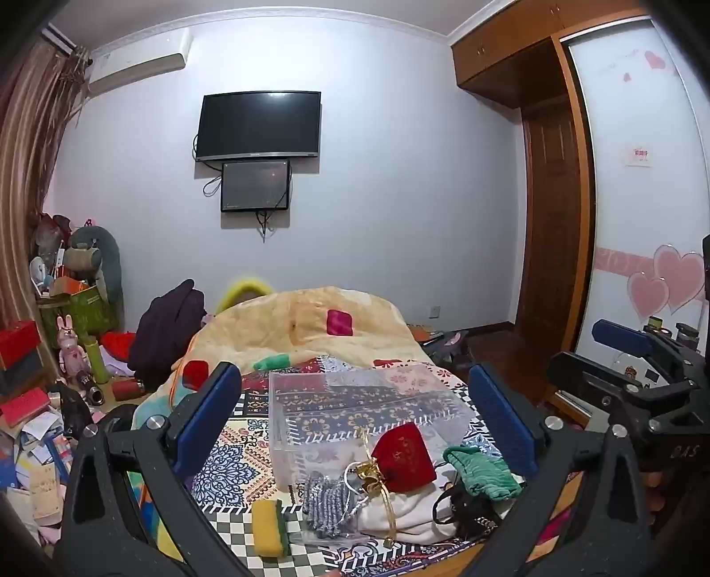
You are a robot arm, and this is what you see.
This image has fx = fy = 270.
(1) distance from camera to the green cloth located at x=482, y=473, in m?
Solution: 0.201 metres
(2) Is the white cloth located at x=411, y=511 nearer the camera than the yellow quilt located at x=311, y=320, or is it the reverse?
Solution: the white cloth
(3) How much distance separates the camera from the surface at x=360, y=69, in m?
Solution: 1.421 metres
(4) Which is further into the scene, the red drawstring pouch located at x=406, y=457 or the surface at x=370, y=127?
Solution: the surface at x=370, y=127
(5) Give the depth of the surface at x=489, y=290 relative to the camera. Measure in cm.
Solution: 208.5 centimetres
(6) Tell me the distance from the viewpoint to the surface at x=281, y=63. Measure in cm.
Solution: 128.0 centimetres
